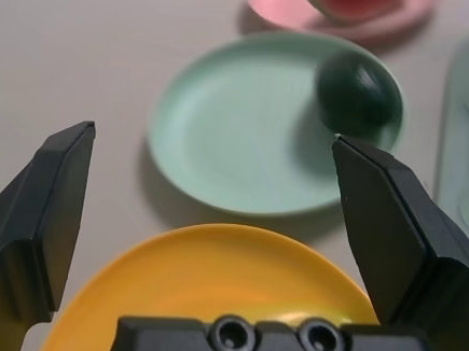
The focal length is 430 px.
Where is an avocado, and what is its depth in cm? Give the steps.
Pixel: (357, 93)
Opposite edges: (326, 60), (380, 128)
Span in the image = √((380 - 326)² + (128 - 60)²) = 87 px
Actual span ≈ 5.8 cm
Distance from the camera = focal length × actual span / span in the image = 430 × 5.8 / 87 = 28.7 cm
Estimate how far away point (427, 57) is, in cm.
33.1
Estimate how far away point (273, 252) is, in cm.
24.5
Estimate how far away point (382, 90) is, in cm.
27.8
